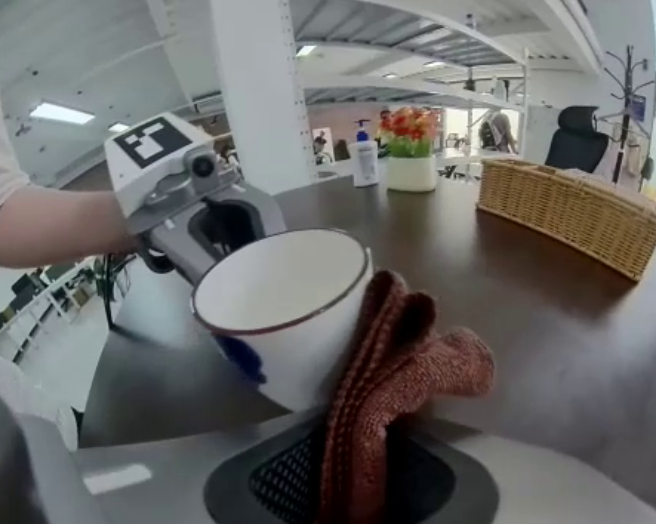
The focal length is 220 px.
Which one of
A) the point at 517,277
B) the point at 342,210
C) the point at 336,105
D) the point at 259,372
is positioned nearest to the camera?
the point at 259,372

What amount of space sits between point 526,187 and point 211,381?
48.3cm

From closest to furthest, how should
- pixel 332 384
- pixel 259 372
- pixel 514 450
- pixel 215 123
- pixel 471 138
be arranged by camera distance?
pixel 514 450 → pixel 259 372 → pixel 332 384 → pixel 471 138 → pixel 215 123

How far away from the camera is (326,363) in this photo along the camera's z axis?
0.088 meters

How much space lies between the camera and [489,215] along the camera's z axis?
34.8 cm

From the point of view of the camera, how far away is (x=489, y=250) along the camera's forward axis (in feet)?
0.820

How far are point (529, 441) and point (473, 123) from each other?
311.7 centimetres

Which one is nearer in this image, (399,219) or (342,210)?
(399,219)

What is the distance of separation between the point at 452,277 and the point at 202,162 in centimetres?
25.8

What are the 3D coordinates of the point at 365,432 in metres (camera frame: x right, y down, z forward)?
(0.012, 0.062, 0.066)

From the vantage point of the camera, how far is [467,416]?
0.327 ft

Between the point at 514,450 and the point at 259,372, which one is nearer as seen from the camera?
the point at 514,450

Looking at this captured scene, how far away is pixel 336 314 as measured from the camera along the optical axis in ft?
0.230

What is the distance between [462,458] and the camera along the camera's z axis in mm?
42

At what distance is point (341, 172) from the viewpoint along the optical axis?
1.071 metres

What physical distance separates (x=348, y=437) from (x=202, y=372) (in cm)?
15.8

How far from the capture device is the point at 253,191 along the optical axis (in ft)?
0.643

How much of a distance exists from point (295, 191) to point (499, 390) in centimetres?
69.7

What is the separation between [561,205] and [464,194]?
0.801 ft

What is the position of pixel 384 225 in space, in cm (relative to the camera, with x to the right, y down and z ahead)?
(9.1, -6.1, 36.2)

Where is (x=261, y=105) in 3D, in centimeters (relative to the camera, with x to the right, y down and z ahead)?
(-25.5, -57.7, 76.0)

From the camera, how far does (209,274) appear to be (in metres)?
0.095

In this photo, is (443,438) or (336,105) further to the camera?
(336,105)
